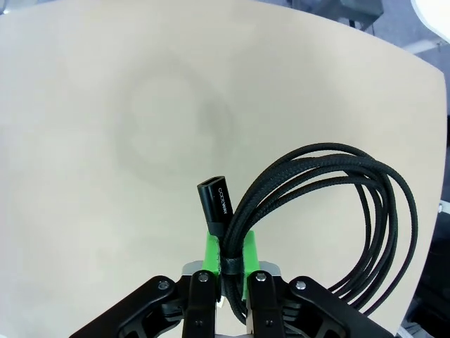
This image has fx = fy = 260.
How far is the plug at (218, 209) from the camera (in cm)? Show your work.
True span ≈ 1.6 cm
Opposite edges: (203, 213), (231, 206)
Apparent span = √((231 - 203)² + (213 - 206)²) = 29 px
Depth = focal length × true span / apparent span = 260 × 1.6 / 29 = 14.3 cm
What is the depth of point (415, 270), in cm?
37.6
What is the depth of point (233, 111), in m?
0.29
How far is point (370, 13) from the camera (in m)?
0.79
